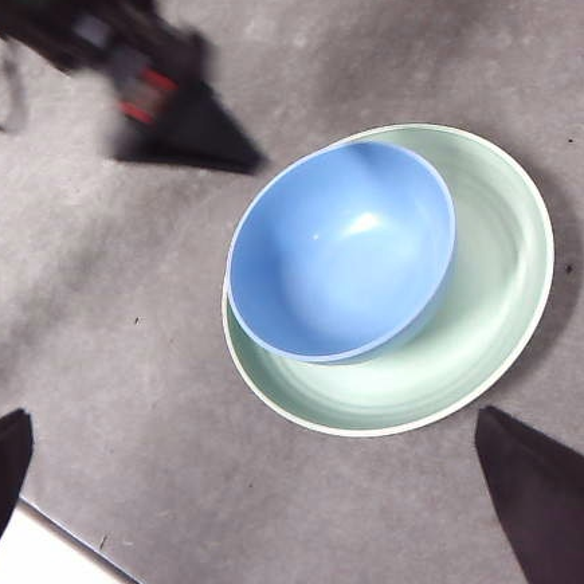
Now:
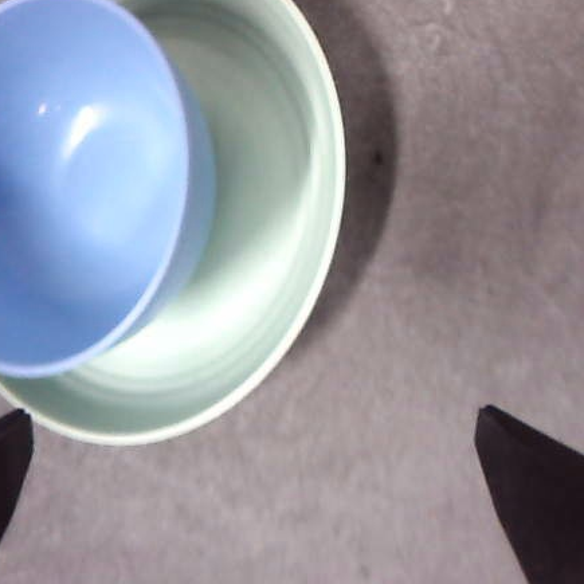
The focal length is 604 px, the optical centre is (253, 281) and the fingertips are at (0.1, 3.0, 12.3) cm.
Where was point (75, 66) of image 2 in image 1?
[365, 191]
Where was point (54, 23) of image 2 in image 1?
[365, 162]
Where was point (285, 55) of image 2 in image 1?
[503, 199]
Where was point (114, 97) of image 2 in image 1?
[388, 213]
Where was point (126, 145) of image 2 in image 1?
[387, 245]
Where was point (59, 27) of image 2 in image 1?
[367, 165]
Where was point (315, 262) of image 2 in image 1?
[521, 331]
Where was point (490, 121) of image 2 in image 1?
out of view
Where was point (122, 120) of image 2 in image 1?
[389, 229]
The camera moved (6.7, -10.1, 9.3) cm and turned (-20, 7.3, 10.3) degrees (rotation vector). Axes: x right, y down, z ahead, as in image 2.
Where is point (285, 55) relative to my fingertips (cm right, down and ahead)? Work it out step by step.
Match in image 1: (503, 199)
Lens distortion: small
With the camera's turn undone = (503, 199) rotated by (20, -7.3, -10.3) degrees = (403, -69)
Parallax in y = -69 − 55 = -124 px
Pixels from centre = -69 − 281 = -350 px
Depth = (focal length × move down − pixels from centre × move ahead) ÷ parallax = (604 × (-10.1) − (-350) × 9.3) ÷ (-124) = (-6100.4 − (-3255)) ÷ (-124) = -2845.4 ÷ (-124) = 22.9 cm
Right of the camera = (x − centre x) × depth ÷ focal length = (285 − 253) × 22.9 ÷ 604 = 1.2 cm
Down from the camera = (y − centre y) × depth ÷ focal length = (55 − 281) × 22.9 ÷ 604 = -8.6 cm
Offset = (right, down, depth) − fingertips = (1.2, -8.6, 22.9) − (0.1, 3.0, 12.3) = (1.1, -11.6, 10.6) cm
Would closing now pinch that exact spot? no
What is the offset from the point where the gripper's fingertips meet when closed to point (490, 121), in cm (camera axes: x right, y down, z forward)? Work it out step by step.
Match in image 1: out of view, so can't triangulate
Estimated depth ≈ 20.8 cm
Right of the camera = (x − centre x) × depth ÷ focal length = (490 − 253) × 20.8 ÷ 604 = 8.2 cm
Down from the camera = (y − centre y) × depth ÷ focal length = (121 − 281) × 20.8 ÷ 604 = -5.5 cm
Offset = (right, down, depth) − fingertips = (8.2, -5.5, 20.8) − (0.1, 3.0, 12.3) = (8.1, -8.5, 8.5) cm
Would closing now pinch that exact spot? no
